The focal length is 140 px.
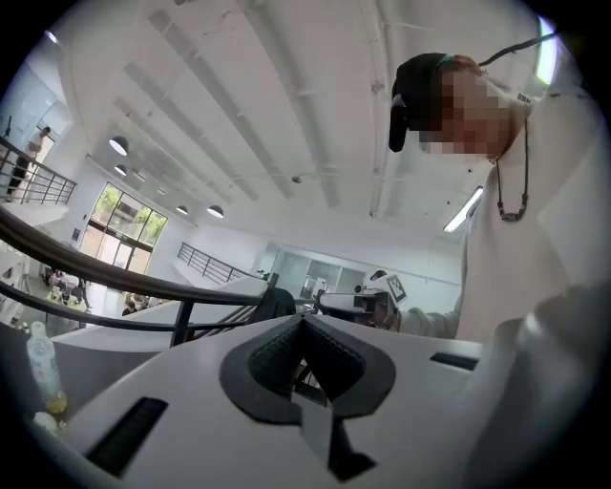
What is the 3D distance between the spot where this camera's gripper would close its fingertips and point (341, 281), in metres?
4.99

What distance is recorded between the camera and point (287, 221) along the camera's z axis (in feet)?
14.34

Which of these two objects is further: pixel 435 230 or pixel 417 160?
pixel 435 230

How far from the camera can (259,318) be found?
0.72 metres

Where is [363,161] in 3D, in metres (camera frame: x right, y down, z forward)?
(1.113, -1.494, 2.338)

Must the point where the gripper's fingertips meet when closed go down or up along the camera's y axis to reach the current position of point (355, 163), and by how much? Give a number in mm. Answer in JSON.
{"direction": "up", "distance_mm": 1559}

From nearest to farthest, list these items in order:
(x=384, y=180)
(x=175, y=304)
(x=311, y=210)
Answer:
(x=175, y=304) → (x=384, y=180) → (x=311, y=210)

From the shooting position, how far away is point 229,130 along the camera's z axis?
2479 mm

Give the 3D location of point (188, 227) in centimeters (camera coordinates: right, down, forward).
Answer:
(-533.0, -71.1, 571.1)

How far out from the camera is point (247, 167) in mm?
3560

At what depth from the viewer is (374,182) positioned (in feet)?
7.77

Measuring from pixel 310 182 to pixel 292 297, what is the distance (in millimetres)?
3093

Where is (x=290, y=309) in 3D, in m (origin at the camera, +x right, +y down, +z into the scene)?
(-0.089, 0.498, 1.012)

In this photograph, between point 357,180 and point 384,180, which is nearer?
point 384,180

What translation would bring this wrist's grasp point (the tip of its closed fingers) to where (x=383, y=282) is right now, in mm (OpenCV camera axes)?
(153, 25, 151)

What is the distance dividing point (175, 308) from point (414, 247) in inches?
177.86

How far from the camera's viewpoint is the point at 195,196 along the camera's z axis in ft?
16.48

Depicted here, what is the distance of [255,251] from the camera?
179.90 inches

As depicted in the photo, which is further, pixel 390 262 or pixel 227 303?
pixel 390 262

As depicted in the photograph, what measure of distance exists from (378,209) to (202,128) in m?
4.58

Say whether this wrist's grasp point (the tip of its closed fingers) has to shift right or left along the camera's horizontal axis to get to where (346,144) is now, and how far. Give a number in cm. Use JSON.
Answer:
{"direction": "right", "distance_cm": 74.2}

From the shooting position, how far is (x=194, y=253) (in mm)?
5166

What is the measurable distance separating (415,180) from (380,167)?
2.447 feet

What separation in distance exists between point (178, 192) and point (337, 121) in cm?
626.7

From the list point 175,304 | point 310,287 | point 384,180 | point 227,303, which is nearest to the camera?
point 227,303

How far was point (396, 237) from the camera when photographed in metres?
3.04

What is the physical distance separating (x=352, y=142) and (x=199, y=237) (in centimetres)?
659.6
